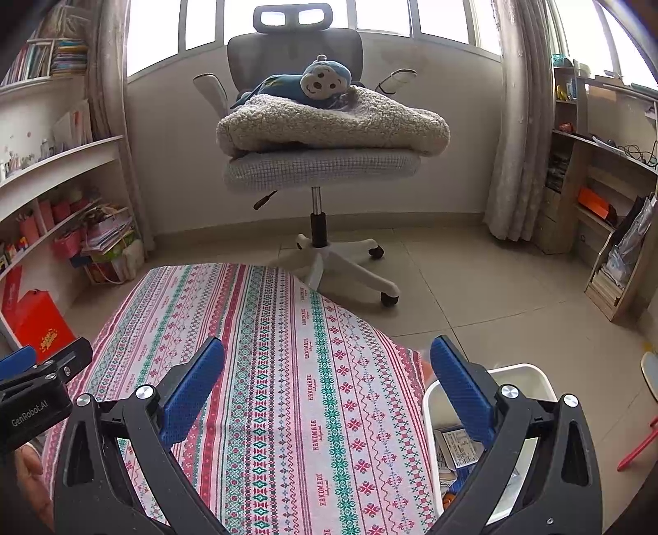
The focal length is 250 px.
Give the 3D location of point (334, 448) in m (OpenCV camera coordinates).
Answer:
(0.006, 0.209, 0.243)

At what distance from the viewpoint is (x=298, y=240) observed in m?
1.129

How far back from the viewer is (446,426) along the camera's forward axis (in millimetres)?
360

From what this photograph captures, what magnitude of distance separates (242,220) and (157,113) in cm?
79.8

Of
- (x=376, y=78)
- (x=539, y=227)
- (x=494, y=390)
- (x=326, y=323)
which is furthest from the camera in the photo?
(x=539, y=227)

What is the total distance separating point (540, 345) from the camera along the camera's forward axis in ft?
1.993

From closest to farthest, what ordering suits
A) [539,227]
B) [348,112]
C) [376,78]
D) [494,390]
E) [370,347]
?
1. [494,390]
2. [370,347]
3. [348,112]
4. [376,78]
5. [539,227]

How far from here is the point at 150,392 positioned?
6.2cm

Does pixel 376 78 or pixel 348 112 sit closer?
pixel 348 112

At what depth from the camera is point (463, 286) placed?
91.0cm

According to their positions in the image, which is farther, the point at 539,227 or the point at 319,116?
the point at 539,227

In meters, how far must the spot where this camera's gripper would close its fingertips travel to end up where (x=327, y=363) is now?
0.244

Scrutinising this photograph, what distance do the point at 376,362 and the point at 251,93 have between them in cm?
75.7

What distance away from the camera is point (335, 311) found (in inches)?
18.28

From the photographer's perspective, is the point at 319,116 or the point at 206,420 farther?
the point at 319,116

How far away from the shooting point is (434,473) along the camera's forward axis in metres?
0.196

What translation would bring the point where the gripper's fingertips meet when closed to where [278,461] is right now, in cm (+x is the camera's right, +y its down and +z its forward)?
(-6.0, 18.8, 9.9)

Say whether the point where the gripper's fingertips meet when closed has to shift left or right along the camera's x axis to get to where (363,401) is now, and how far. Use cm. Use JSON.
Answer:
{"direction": "right", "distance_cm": 4.4}

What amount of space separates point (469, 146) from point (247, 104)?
3.959 feet

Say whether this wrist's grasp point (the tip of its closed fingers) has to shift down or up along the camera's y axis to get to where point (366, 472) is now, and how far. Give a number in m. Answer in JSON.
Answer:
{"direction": "down", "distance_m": 0.191}

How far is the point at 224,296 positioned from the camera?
49.1 centimetres

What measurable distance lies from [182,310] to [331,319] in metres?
0.303

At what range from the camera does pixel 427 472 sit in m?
0.201

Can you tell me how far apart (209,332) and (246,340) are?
0.250 ft

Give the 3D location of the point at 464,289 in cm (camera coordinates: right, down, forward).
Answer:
(53.0, 8.0, 89.0)

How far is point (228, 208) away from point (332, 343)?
3.645ft

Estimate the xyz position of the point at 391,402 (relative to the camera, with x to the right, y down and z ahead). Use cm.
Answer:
(8.1, 17.4, 29.2)
